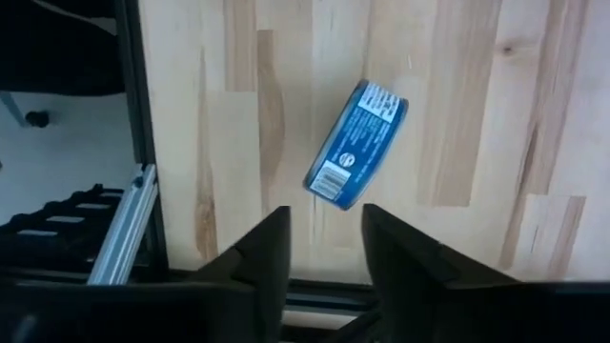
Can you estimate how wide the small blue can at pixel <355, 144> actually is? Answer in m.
Close to 0.033m.

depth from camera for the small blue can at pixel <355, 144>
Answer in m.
Looks like 0.171m.

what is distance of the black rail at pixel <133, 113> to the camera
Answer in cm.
I'd estimate 26.8cm.

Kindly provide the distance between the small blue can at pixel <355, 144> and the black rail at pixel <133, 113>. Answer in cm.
Looks like 20.5cm.

